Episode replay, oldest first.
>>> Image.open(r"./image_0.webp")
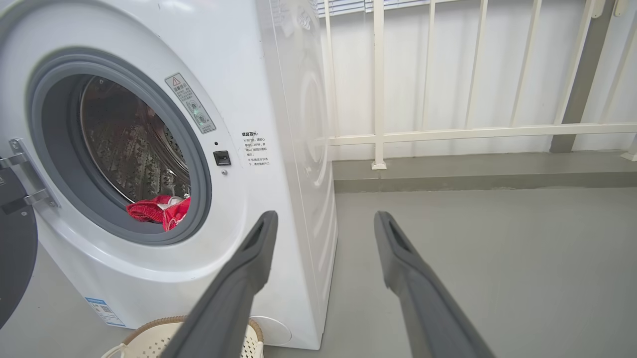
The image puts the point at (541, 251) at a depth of 646 mm.
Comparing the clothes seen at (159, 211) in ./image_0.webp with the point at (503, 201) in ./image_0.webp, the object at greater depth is the point at (503, 201) in ./image_0.webp.
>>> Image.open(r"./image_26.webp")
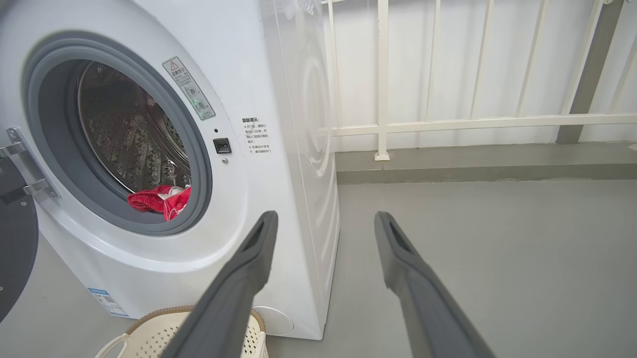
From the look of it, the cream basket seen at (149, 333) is 464 mm from the camera.
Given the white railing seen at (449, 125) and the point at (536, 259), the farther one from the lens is the white railing seen at (449, 125).
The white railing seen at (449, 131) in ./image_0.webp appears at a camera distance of 1001 mm.
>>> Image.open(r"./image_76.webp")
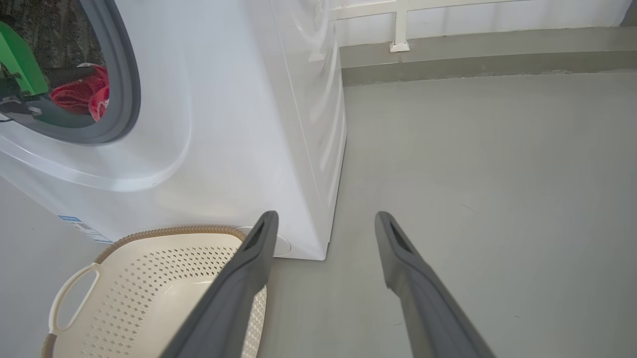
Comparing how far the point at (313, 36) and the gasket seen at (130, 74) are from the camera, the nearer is the gasket seen at (130, 74).
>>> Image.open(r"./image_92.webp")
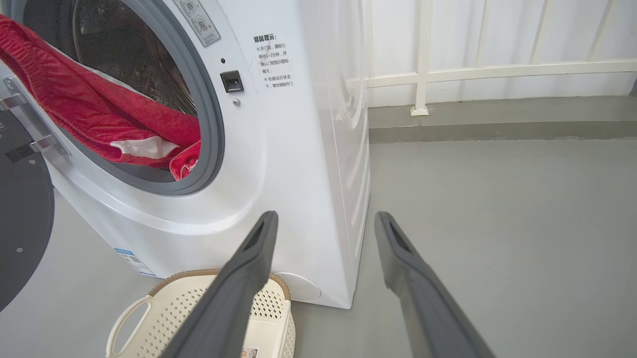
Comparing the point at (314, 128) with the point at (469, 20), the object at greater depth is the point at (469, 20).
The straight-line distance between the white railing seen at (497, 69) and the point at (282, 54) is 923 mm.
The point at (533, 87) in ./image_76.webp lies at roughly 679 mm from the camera.
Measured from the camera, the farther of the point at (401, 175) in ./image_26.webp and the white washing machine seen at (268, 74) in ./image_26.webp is the point at (401, 175) in ./image_26.webp.
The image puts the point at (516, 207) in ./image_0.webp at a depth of 828 mm.
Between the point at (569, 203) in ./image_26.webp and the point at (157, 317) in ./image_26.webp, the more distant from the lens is the point at (569, 203) in ./image_26.webp.
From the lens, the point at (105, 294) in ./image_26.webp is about 551 mm away.
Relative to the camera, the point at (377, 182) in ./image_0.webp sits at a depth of 1024 mm.
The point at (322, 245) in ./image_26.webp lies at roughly 502 mm from the camera.
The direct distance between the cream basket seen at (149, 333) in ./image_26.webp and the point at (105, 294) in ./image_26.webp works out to 193 mm.
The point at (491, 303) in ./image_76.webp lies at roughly 350 mm from the camera.
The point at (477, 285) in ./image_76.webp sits 370 mm from the camera.
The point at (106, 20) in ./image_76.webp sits 195 mm from the camera.
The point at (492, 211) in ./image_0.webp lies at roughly 832 mm from the camera.
